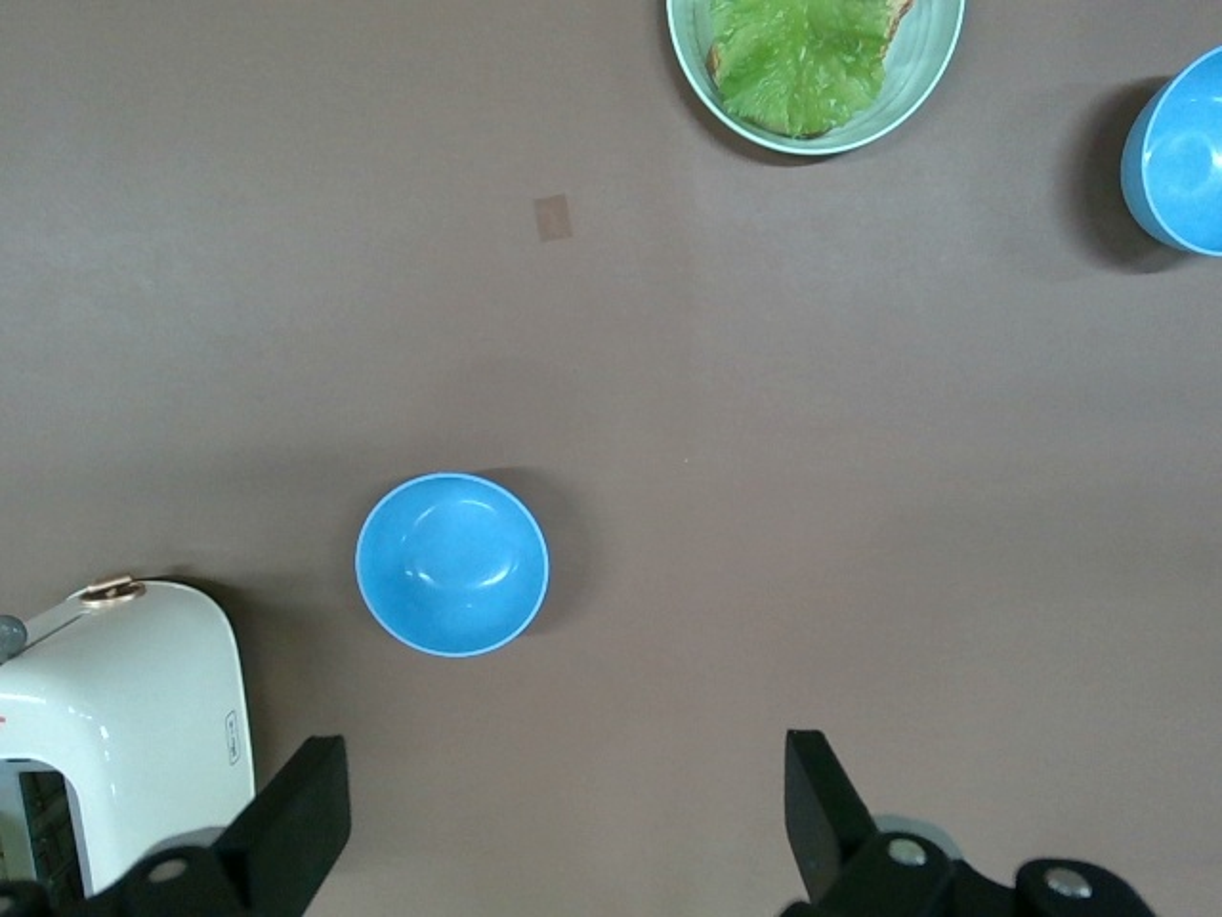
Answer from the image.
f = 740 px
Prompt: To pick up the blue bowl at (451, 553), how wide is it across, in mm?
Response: I'd put it at 135mm.

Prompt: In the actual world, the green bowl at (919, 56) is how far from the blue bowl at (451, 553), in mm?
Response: My estimate is 482mm.

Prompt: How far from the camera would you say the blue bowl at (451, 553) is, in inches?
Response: Roughly 22.1in from the viewpoint.

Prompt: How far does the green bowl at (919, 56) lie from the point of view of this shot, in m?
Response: Roughly 0.499m.

